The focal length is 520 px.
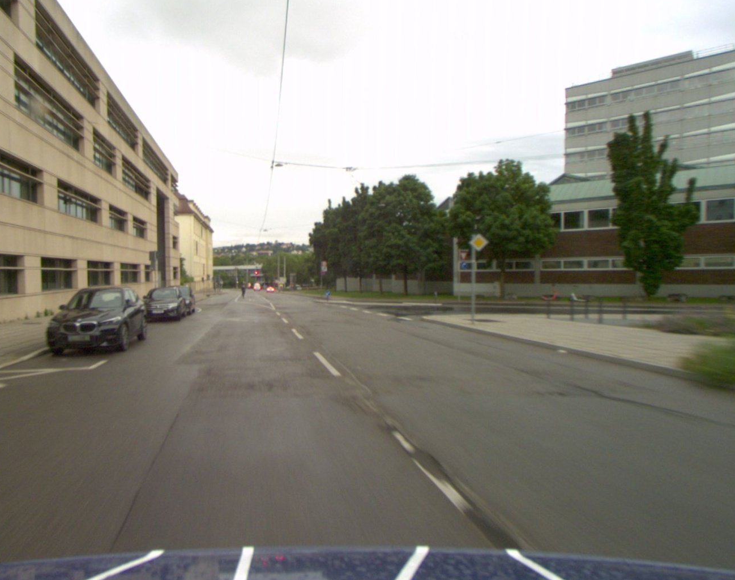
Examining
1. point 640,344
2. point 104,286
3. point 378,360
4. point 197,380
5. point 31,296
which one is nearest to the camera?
point 197,380

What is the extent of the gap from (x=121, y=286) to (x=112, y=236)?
4210 mm

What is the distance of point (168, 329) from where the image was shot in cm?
1823

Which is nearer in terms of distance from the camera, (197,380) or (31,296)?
(197,380)

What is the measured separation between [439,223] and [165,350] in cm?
4360

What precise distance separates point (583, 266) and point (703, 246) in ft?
24.5

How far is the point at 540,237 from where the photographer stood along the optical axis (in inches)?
1674

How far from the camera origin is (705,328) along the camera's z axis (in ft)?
52.0

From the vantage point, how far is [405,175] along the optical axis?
5581 centimetres

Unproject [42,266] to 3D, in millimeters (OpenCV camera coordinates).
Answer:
(-15306, -1128, 21491)

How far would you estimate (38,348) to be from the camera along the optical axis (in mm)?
11975

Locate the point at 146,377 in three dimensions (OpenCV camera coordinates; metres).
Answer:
(-4.06, 1.60, 8.76)

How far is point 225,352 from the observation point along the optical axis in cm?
1194

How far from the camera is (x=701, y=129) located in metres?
70.7

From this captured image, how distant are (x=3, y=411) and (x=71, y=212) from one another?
2497 centimetres

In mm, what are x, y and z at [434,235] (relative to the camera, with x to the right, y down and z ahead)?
(5864, -5400, 54373)

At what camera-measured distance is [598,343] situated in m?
13.1

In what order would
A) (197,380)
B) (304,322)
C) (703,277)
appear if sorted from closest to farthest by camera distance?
(197,380) < (304,322) < (703,277)

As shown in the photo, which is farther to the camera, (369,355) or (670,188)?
(670,188)

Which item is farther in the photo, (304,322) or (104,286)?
(104,286)

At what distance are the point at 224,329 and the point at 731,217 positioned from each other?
44.1 metres

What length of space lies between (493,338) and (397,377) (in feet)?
21.9

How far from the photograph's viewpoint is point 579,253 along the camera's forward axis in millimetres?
47566
